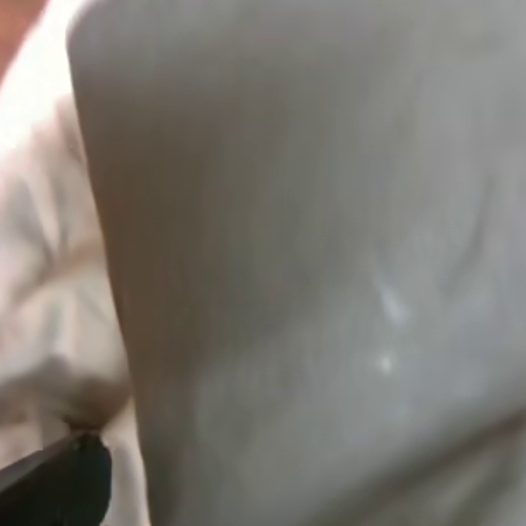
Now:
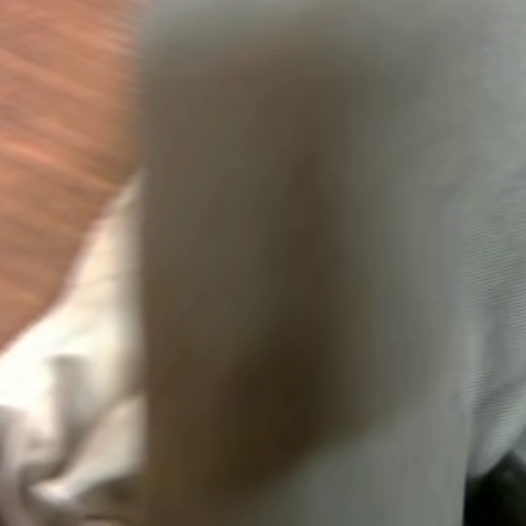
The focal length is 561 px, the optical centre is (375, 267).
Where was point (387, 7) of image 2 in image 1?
out of view
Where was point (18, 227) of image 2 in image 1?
out of view
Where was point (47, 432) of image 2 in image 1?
out of view
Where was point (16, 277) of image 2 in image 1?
out of view
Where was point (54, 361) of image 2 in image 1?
out of view
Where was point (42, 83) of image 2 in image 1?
out of view
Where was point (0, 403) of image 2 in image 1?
out of view
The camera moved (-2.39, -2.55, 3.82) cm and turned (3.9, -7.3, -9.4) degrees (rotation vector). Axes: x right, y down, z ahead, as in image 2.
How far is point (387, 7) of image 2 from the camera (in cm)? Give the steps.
Same point in image 1: out of view, so can't triangulate
Estimated depth ≈ 18.3 cm
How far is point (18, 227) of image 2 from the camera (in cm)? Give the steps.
Same point in image 1: out of view, so can't triangulate
Estimated depth ≈ 17.1 cm
